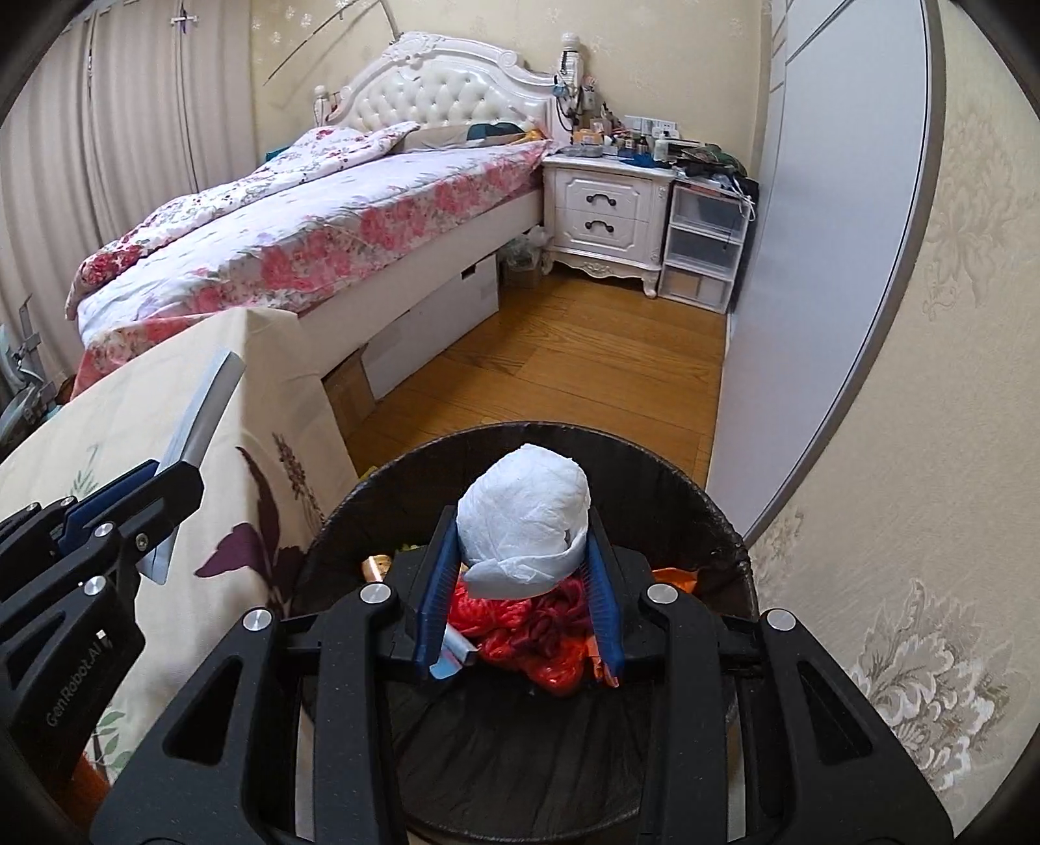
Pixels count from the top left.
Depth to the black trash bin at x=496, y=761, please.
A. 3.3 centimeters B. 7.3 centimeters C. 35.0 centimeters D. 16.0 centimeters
D

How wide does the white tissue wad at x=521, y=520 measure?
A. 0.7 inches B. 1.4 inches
B

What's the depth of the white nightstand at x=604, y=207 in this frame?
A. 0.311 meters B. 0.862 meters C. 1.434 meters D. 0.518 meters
C

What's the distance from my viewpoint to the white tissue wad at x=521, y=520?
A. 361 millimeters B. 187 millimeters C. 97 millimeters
C

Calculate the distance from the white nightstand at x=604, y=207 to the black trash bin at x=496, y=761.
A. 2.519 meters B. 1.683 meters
B

